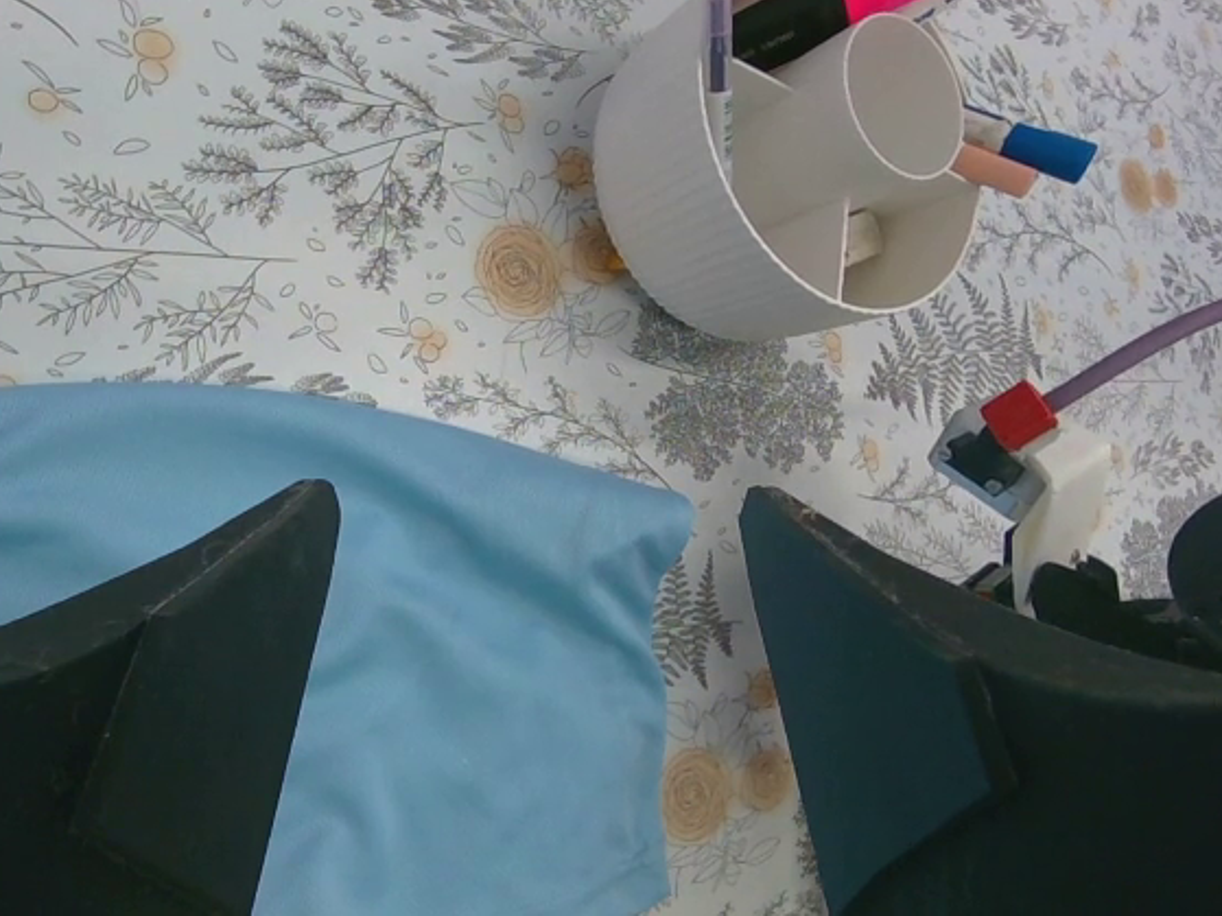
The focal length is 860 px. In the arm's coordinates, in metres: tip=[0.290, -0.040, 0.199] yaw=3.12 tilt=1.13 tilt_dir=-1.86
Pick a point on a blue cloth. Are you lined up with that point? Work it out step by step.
Blue cloth: at (477, 757)
Spot straight below the gripper: (295, 527)
Gap right in the picture ~ 0.065 m
Gap up in the picture ~ -0.081 m
Picture right, in the arm's axes = (cos(yaw), sin(yaw)) = (cos(3.12), sin(3.12)) = (-1.000, 0.022)
Picture up, in the arm's axes = (-sin(yaw), cos(yaw)) = (-0.022, -1.000)
Move = gap right * picture right + gap up * picture up = 0.065 * (-1.000, 0.022) + (-0.081) * (-0.022, -1.000) = (-0.063, 0.082) m
Goal = tip + move = (0.290, -0.040) + (-0.063, 0.082) = (0.227, 0.042) m
Distance to move = sqrt((-0.063)**2 + 0.082**2) = 0.103 m
Lined up (within 0.02 m)? 0.103 >= 0.02, so no
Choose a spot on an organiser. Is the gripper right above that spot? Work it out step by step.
Organiser: at (855, 127)
Spot straight below the gripper: (295, 527)
Gap right in the picture ~ 0.151 m
Gap up in the picture ~ 0.133 m
Picture right, in the arm's axes = (cos(yaw), sin(yaw)) = (cos(3.12), sin(3.12)) = (-1.000, 0.022)
Picture up, in the arm's axes = (-sin(yaw), cos(yaw)) = (-0.022, -1.000)
Move = gap right * picture right + gap up * picture up = 0.151 * (-1.000, 0.022) + 0.133 * (-0.022, -1.000) = (-0.154, -0.130) m
Goal = tip + move = (0.290, -0.040) + (-0.154, -0.130) = (0.136, -0.170) m
Distance to move = sqrt((-0.154)**2 + (-0.130)**2) = 0.202 m
Lined up (within 0.02 m)? 0.202 >= 0.02, so no
